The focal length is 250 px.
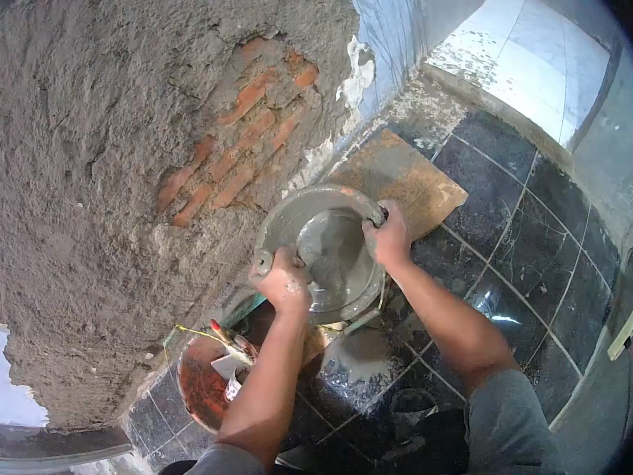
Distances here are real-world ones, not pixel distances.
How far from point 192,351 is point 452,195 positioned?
0.82 m

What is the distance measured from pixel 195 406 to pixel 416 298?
588mm

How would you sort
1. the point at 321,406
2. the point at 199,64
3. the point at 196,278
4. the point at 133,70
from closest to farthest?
the point at 133,70, the point at 199,64, the point at 321,406, the point at 196,278

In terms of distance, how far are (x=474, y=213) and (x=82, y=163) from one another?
883 mm

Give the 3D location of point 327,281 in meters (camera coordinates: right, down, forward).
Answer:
(0.022, 0.085, 0.489)

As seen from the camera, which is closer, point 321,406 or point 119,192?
point 119,192

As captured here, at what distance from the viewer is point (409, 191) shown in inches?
27.01

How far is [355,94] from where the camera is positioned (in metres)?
0.64

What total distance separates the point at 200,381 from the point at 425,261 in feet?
2.26

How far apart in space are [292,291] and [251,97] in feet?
1.28

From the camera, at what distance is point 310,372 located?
61.6cm

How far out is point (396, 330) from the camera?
59.2 centimetres

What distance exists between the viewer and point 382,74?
66.0cm

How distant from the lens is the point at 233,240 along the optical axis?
0.66 metres

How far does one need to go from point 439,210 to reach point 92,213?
79.2cm

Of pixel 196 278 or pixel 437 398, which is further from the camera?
pixel 196 278

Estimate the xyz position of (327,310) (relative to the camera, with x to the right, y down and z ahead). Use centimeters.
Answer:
(2.3, 14.0, 47.4)

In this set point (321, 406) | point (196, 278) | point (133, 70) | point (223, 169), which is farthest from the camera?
point (196, 278)

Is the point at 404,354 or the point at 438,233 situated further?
the point at 438,233

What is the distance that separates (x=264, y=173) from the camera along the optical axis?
0.63 metres

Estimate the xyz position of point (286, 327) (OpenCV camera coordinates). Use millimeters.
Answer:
(-42, 131, 347)

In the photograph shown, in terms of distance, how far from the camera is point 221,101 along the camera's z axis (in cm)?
40.5

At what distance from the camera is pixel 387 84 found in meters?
0.71
